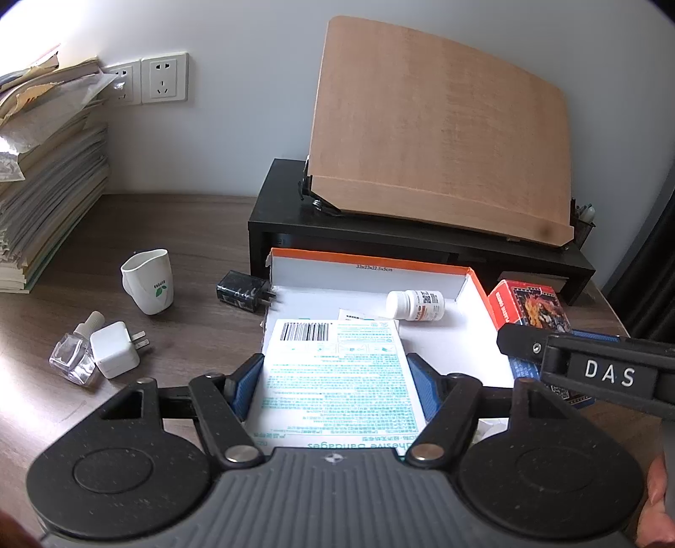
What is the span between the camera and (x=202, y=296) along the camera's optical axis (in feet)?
1.028

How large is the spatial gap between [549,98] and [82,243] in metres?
0.732

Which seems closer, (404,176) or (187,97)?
(404,176)

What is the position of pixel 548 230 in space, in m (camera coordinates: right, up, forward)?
(0.284, 0.077, 0.347)

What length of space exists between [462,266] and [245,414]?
12.10 inches

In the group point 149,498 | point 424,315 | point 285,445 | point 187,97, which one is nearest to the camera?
point 149,498

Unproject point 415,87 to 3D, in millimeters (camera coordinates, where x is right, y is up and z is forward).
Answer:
(96, 243, 317)

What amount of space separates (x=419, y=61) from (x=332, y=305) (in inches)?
12.74

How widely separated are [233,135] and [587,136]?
0.648 m

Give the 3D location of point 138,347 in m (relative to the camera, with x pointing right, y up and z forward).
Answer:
(-0.182, -0.055, 0.245)

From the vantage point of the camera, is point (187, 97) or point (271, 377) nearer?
point (271, 377)

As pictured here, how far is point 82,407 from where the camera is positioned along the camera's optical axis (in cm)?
19.3

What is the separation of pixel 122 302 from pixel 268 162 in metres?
0.304

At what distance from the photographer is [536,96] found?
33.2 cm

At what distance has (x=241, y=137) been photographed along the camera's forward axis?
0.433 metres

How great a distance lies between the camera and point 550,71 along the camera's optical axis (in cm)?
34.1

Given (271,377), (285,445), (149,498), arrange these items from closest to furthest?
(149,498) → (285,445) → (271,377)

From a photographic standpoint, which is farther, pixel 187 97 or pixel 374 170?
pixel 187 97

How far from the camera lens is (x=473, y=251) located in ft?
1.071

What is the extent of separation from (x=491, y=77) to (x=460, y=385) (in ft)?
1.411

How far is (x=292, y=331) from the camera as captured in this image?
157 mm

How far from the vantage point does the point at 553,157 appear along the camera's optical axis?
1.143 ft

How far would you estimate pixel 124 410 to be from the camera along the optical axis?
7.2 centimetres
